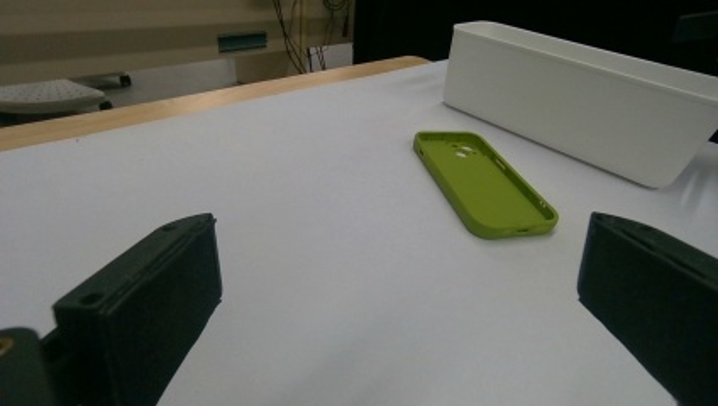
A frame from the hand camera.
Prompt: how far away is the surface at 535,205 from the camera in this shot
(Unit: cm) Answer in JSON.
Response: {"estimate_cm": 30.7}

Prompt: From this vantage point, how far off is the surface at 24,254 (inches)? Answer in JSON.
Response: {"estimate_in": 8.5}

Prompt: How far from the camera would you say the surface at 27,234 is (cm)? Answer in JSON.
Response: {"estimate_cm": 23.0}

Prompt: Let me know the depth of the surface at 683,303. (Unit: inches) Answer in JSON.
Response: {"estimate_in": 2.4}

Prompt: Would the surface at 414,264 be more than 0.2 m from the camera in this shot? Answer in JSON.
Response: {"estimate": true}

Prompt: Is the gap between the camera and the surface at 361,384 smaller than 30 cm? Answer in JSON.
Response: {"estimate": true}

